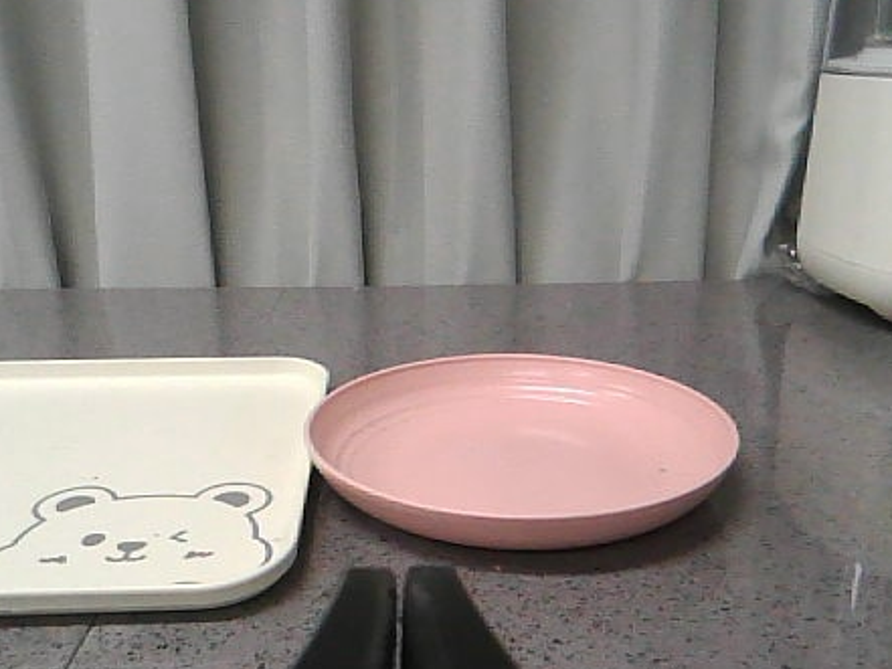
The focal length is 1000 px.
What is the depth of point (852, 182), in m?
0.685
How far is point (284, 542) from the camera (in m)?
0.387
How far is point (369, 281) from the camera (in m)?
0.863
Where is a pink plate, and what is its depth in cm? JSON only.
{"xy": [486, 451], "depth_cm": 48.8}
